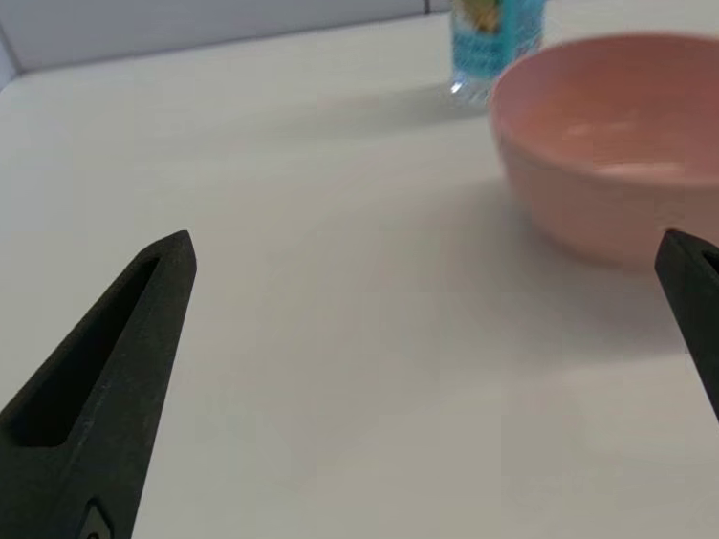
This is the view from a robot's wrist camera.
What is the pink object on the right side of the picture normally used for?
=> Holding food or other items
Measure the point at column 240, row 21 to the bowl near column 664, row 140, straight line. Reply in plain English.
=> That's roughly 423 millimetres.
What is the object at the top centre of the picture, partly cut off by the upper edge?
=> It is a clear container with a blue label.
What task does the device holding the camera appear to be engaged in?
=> Possibly reaching for a tabletop object
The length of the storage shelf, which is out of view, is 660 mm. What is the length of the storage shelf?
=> The storage shelf is 660 mm long.
